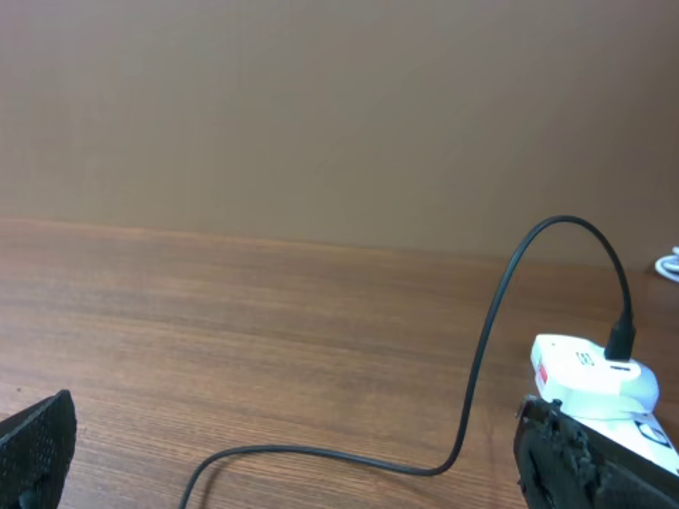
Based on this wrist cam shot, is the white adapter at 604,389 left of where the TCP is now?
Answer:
No.
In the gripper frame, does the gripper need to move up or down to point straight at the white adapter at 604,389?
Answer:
down
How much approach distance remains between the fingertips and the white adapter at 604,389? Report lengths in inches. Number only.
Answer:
6.5
